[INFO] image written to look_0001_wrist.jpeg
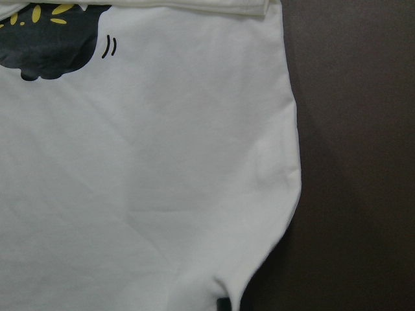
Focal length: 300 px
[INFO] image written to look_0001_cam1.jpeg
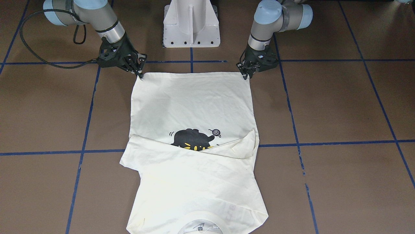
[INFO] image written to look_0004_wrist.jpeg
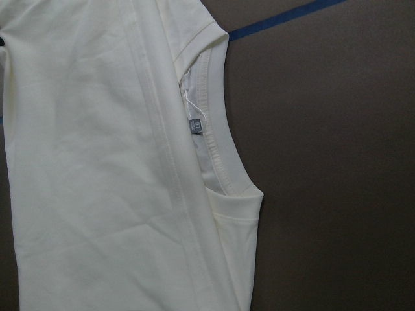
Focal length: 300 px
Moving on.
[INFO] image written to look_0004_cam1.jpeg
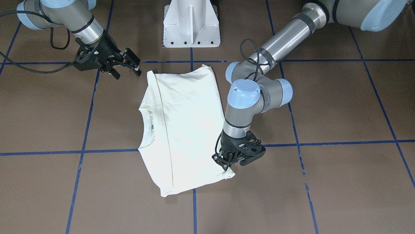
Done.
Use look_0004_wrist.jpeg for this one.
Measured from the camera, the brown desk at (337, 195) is 25 cm away.
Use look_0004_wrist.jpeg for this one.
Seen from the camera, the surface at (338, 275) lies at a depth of 25 cm.
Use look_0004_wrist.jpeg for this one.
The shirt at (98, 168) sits 35 cm from the camera.
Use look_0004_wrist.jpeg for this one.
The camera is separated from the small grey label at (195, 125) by 31 cm.
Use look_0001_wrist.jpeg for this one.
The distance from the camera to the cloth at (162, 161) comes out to 25 cm.
